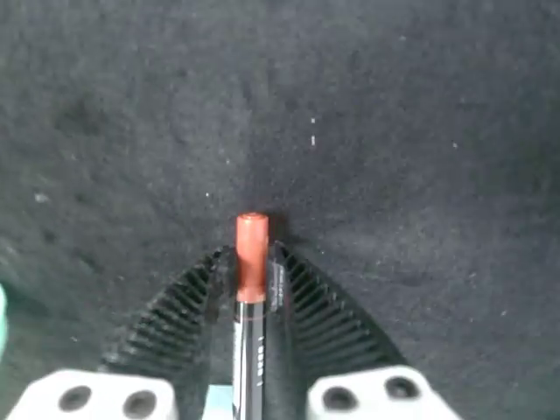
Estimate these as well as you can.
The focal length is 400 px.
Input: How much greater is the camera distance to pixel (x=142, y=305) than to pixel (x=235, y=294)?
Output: 0.021m
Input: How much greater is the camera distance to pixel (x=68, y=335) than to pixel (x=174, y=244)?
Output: 0.022m
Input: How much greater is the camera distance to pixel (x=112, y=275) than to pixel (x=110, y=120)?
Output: 0.025m
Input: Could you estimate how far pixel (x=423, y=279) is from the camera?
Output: 0.137m
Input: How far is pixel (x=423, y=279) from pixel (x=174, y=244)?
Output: 0.086m
